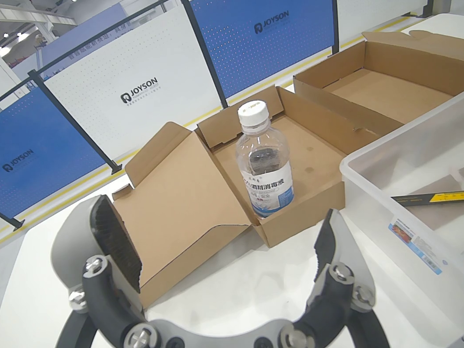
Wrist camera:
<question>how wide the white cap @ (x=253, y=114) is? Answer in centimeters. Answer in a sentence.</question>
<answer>To grasp the white cap @ (x=253, y=114), the gripper must open about 2.9 cm.</answer>
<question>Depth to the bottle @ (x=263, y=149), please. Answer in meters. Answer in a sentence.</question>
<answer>The camera sees the bottle @ (x=263, y=149) at a depth of 0.233 m.</answer>
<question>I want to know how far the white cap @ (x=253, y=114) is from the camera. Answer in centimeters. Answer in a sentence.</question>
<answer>The range from the camera to the white cap @ (x=253, y=114) is 21.0 cm.</answer>
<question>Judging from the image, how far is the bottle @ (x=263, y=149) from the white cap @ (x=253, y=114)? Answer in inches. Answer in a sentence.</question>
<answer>Between the bottle @ (x=263, y=149) and the white cap @ (x=253, y=114), the distance is 1.6 in.</answer>
